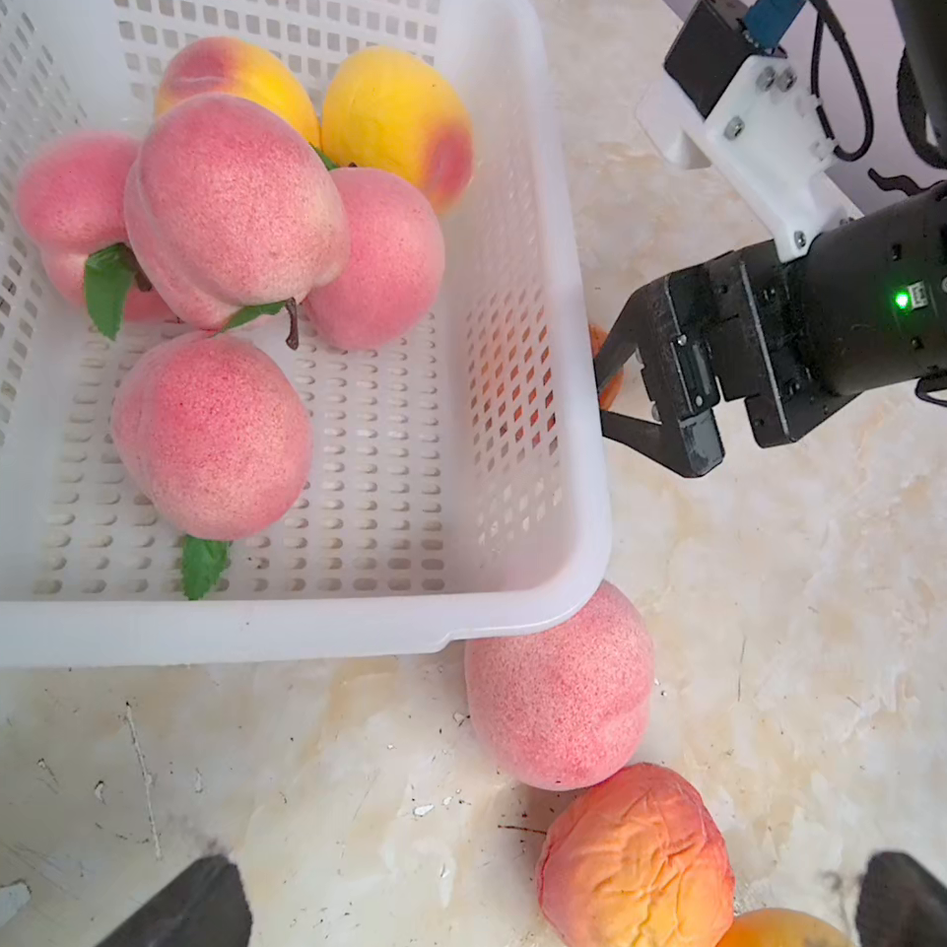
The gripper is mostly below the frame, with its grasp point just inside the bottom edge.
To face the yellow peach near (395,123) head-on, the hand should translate 0.07 metres to the left and 0.11 metres up.
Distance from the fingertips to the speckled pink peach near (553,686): 0.14 metres.
